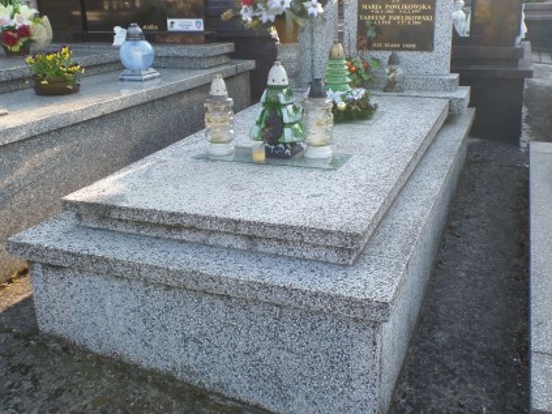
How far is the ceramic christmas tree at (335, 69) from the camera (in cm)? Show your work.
Edge pixels: (334, 41), (343, 92)
True size ≈ 24.0 cm
Apparent size = √((343 - 334)² + (92 - 41)²) = 52 px
Focal length ≈ 560 px
Distance from the camera = focal length × true size / apparent size = 560 × 24.0 / 52 = 258.5 cm
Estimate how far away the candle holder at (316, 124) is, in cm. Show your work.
Edge pixels: (318, 77), (318, 160)
True size ≈ 29.5 cm
Apparent size = 160 - 77 = 83 px
Distance from the camera = focal length × true size / apparent size = 560 × 29.5 / 83 = 199.0 cm
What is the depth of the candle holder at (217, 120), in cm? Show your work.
Edge pixels: (217, 74), (220, 156)
True size ≈ 30.7 cm
Apparent size = √((220 - 217)² + (156 - 74)²) = 82 px
Distance from the camera = focal length × true size / apparent size = 560 × 30.7 / 82 = 209.7 cm
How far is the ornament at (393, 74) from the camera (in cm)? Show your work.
Edge pixels: (395, 51), (391, 92)
True size ≈ 21.5 cm
Apparent size = √((395 - 391)² + (92 - 51)²) = 41 px
Distance from the camera = focal length × true size / apparent size = 560 × 21.5 / 41 = 293.7 cm
